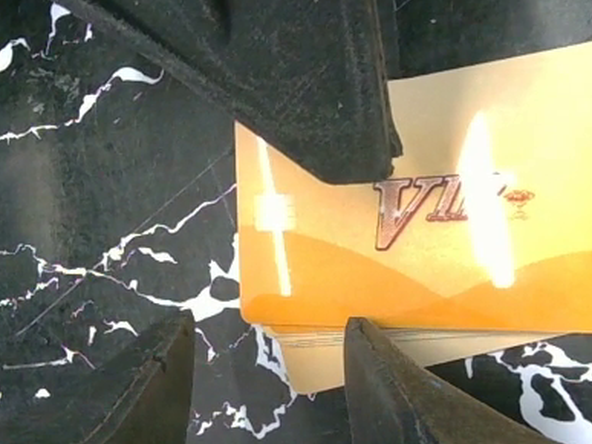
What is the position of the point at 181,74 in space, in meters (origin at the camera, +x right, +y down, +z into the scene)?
(-0.019, -0.024, 0.109)

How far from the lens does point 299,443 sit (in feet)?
0.525

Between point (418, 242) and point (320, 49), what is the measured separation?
56 mm

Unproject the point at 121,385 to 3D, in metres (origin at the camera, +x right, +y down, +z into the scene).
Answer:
(-0.026, 0.025, 0.098)

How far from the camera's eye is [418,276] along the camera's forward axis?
0.473 feet

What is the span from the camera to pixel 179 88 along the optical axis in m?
0.177

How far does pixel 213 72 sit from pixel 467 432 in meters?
0.067

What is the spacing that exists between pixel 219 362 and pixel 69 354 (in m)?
0.051

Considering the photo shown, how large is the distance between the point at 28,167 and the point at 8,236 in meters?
0.022

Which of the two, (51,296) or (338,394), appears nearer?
(338,394)

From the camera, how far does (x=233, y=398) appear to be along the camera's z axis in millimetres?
168

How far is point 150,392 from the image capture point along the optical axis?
99 mm

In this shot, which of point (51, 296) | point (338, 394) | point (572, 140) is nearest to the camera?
point (572, 140)

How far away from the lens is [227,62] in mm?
108

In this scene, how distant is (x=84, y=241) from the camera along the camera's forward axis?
18.9 cm

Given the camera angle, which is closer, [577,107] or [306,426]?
[577,107]

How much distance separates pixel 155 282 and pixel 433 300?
7.7 cm

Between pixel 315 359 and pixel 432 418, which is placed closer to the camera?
pixel 432 418

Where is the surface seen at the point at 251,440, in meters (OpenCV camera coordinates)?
(-0.011, 0.055, 0.165)

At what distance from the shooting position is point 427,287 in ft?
0.470

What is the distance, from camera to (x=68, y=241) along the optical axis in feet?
0.627

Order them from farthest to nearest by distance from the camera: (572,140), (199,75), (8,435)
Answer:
(572,140) → (199,75) → (8,435)

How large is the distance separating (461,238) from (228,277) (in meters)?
0.060
